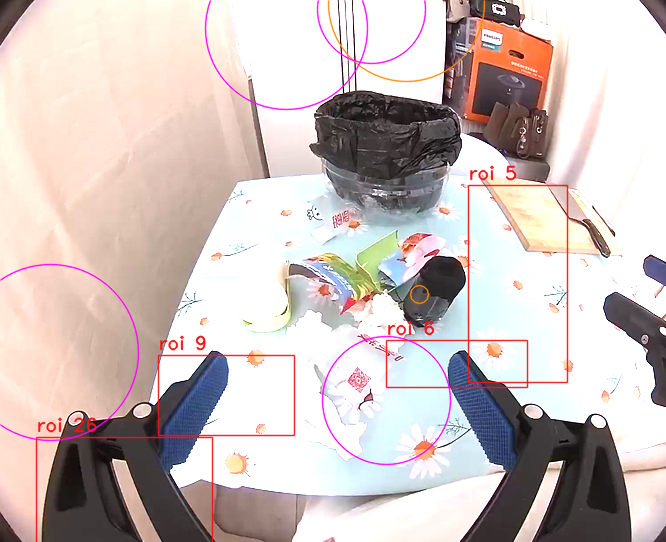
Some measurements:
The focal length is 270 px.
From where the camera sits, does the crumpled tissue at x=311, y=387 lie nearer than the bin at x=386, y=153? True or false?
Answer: True.
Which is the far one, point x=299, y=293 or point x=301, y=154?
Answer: Point x=301, y=154.
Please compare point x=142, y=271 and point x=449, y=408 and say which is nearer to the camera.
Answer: Point x=449, y=408.
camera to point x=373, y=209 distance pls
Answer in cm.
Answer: Roughly 42.5 cm.
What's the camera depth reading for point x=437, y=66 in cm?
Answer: Roughly 103.2 cm.
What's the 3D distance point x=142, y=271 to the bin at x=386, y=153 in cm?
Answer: Roughly 57.0 cm.
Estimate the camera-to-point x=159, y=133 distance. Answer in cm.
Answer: Roughly 54.0 cm.
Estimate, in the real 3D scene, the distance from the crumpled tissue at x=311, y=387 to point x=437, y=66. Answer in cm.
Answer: Roughly 150.4 cm.
